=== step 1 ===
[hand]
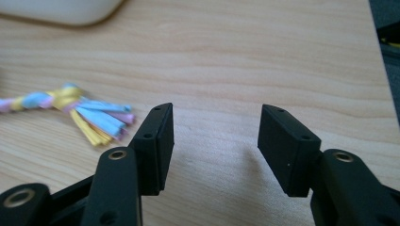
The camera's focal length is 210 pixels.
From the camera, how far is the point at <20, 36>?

That's 171 mm.

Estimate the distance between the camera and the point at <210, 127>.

About 126 mm.

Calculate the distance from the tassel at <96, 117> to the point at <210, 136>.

Around 67 mm, point to point.

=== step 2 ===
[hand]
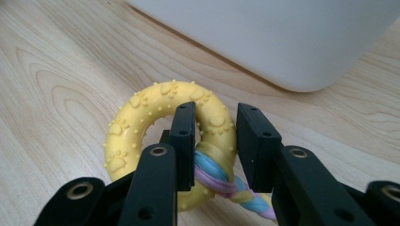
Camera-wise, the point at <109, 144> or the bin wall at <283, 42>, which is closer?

The point at <109, 144> is in front.

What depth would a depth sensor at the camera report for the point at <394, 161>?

I'd say 140 mm.

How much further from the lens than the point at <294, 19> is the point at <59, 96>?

Around 68 mm, I think.

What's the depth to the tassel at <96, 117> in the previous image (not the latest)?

118 mm or so.

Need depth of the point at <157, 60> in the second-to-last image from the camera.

154 mm or so.

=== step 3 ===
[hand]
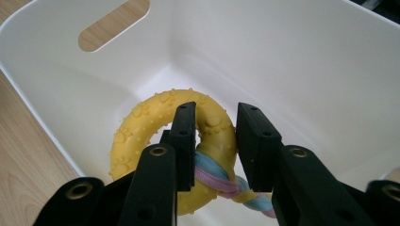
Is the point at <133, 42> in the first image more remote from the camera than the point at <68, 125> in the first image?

yes

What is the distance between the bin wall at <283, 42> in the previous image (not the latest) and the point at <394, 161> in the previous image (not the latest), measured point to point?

Roughly 113 mm in a straight line.

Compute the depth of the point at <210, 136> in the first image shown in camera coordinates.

123 mm from the camera.

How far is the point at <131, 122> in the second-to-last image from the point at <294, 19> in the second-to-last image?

They're about 104 mm apart.

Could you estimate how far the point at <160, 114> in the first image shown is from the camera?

88 mm.

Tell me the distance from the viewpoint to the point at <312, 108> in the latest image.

215 mm.

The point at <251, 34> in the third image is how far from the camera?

208 mm, roughly.

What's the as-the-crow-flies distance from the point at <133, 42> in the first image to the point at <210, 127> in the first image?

They're about 97 mm apart.

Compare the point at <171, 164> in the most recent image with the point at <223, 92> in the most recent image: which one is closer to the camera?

That's the point at <171, 164> in the most recent image.

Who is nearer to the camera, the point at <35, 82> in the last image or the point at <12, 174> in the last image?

The point at <35, 82> in the last image, by the look of it.

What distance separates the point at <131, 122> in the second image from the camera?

The camera is 105 mm from the point at <131, 122> in the second image.

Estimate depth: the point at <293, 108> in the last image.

It's 236 mm away.

